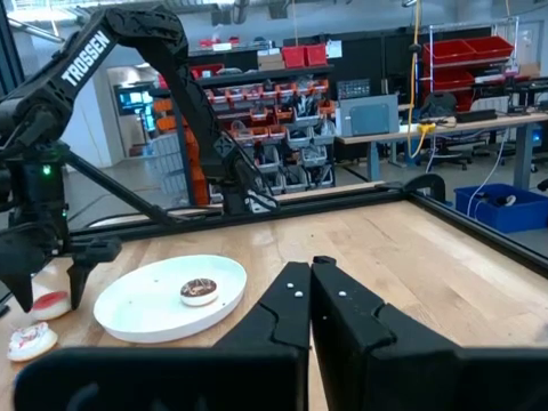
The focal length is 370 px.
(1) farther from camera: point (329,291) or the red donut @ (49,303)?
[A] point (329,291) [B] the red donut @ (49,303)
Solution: [B]
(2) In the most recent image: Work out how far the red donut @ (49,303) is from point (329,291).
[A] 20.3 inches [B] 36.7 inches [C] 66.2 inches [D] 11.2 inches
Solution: [A]
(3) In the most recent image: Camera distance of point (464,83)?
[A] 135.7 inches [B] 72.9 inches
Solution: [A]
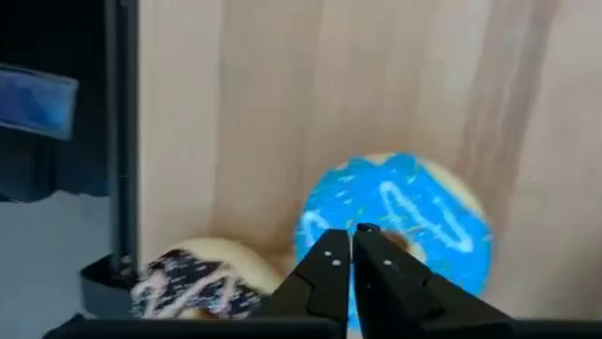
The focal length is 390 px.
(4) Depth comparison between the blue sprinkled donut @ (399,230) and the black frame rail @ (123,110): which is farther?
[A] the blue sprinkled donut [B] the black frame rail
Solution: [B]
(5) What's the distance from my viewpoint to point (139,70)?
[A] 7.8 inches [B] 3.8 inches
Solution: [A]
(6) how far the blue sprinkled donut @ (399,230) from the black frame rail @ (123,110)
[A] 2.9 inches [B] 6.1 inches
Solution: [B]
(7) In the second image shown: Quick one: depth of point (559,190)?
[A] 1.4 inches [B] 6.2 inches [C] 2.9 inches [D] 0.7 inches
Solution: [B]
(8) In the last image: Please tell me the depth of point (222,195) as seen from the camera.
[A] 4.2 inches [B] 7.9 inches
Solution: [B]
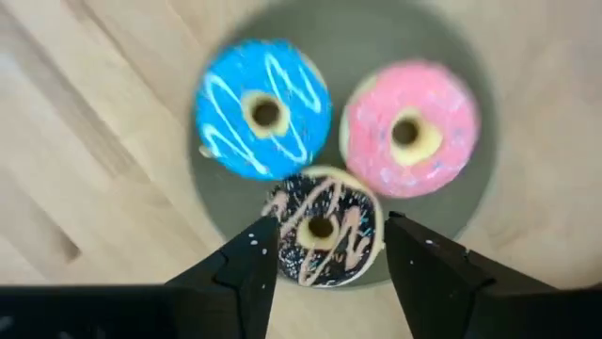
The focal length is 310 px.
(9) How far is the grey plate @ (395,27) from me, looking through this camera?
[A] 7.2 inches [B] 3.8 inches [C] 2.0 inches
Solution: [A]
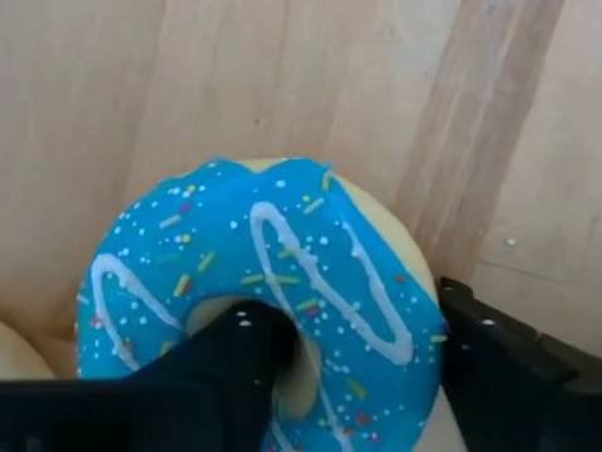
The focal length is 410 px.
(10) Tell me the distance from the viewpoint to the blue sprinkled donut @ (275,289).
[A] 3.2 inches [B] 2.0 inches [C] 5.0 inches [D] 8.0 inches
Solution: [A]
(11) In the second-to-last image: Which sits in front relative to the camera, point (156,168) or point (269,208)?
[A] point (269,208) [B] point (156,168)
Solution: [A]
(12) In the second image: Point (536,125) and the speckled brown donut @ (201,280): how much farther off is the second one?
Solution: 1.0 inches.
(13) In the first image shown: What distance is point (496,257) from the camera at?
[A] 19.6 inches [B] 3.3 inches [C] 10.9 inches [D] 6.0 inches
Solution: [A]
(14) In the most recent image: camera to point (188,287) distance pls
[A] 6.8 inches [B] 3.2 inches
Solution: [B]
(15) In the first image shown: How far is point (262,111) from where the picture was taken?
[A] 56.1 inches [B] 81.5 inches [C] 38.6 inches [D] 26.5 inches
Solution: [B]
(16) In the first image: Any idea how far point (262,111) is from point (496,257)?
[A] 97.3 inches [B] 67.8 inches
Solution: [B]
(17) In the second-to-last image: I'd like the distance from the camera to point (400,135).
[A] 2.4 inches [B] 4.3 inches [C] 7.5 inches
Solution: [C]
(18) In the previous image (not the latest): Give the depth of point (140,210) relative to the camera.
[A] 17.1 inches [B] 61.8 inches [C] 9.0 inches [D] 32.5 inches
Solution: [C]
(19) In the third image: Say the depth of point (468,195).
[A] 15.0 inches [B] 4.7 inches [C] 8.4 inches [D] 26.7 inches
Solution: [C]
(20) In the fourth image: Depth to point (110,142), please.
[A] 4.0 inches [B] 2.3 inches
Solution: [A]
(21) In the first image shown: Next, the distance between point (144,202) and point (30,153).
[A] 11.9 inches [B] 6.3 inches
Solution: [A]
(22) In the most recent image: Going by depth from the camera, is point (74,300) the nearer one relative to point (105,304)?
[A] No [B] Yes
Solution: [A]
